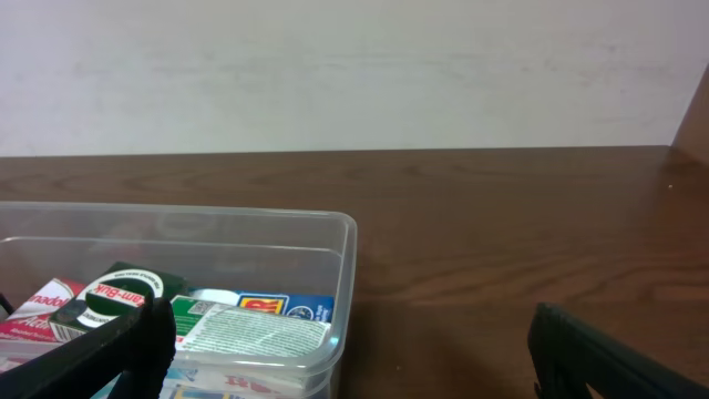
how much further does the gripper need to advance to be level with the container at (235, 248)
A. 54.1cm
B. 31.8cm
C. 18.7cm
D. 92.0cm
C
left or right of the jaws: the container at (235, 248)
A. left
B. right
A
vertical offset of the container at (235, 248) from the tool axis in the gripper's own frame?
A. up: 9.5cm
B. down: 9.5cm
B
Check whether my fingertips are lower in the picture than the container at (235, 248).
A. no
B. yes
B
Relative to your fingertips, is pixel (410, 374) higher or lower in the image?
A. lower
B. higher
A
